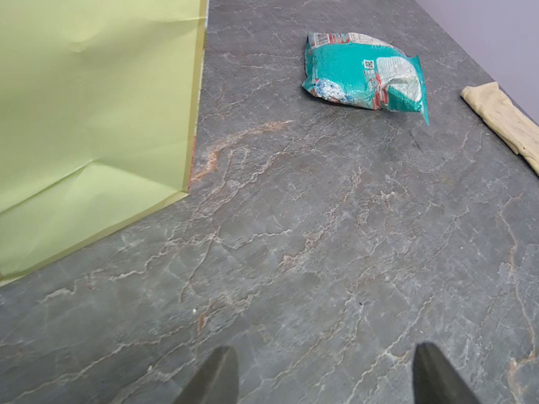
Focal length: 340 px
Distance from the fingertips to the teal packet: 32.4 cm.
